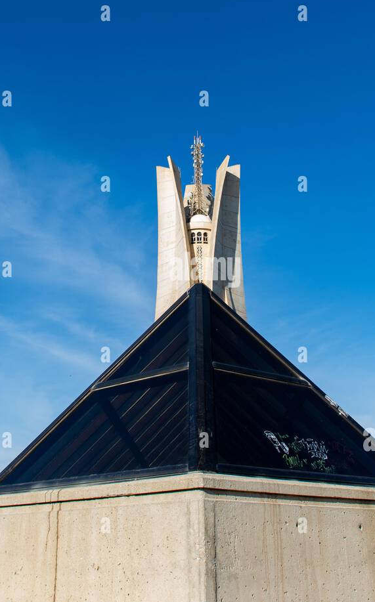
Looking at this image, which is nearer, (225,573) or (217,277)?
(225,573)

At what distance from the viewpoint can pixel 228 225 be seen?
180 feet

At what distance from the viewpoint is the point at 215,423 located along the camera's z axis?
863 centimetres

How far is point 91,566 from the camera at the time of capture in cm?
802

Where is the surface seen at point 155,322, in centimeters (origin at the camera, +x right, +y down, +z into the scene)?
(-57, 40, 1200)

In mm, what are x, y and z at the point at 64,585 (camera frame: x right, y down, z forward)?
(-1531, 3558, 8240)

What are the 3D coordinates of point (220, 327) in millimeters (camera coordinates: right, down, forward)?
(562, 440, 10966)

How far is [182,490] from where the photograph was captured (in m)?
7.39

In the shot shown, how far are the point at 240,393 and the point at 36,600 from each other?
388cm

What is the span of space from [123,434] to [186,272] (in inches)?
1700

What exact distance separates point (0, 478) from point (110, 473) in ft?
8.73

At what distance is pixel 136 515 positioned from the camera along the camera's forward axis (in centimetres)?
774

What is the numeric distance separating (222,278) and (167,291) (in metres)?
4.55

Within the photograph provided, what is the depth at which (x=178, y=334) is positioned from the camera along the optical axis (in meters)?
10.9

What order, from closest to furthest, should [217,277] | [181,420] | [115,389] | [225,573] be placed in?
[225,573]
[181,420]
[115,389]
[217,277]

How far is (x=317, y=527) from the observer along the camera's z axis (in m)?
8.16

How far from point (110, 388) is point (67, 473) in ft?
6.56

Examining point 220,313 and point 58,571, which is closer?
point 58,571

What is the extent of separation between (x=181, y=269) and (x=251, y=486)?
4499 cm

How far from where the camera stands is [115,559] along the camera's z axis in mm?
7824

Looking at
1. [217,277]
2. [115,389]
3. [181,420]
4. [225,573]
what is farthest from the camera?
[217,277]

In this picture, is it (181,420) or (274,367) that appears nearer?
(181,420)

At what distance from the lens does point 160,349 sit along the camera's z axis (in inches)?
432
